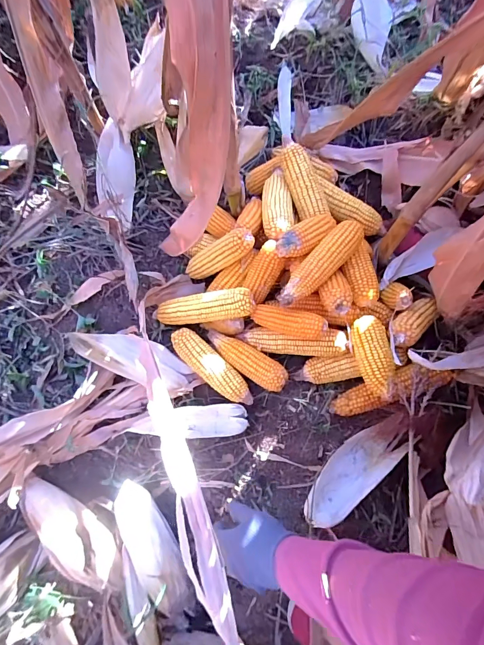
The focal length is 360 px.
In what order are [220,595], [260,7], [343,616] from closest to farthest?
[343,616]
[220,595]
[260,7]

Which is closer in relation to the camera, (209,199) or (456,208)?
(209,199)

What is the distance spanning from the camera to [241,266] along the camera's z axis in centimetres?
64.6

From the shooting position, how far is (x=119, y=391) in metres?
0.633

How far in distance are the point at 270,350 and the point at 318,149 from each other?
411mm

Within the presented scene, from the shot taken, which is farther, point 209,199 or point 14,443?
point 14,443

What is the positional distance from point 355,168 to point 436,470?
0.561 meters

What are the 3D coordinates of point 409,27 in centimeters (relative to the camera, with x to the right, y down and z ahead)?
(39.3, -69.4, 85.5)

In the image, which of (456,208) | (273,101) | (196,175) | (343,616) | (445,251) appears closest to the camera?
(343,616)

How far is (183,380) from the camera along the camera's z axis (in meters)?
0.624

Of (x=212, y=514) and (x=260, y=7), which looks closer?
(x=212, y=514)

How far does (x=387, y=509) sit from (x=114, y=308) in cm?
59.3

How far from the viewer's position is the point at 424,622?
24.5 centimetres

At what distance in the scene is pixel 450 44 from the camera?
441 millimetres

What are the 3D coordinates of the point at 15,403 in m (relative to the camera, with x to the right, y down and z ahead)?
(-0.447, 0.161, 0.707)

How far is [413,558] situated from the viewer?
310mm

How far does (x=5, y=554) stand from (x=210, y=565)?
1.337 feet

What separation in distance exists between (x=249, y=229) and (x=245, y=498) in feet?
1.518

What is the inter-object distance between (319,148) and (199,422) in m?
0.565

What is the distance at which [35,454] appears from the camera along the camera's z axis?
61.4cm

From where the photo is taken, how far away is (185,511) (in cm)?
42.1

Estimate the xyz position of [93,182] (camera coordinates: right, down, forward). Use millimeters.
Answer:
(-332, -312, 799)

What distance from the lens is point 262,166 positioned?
0.728m
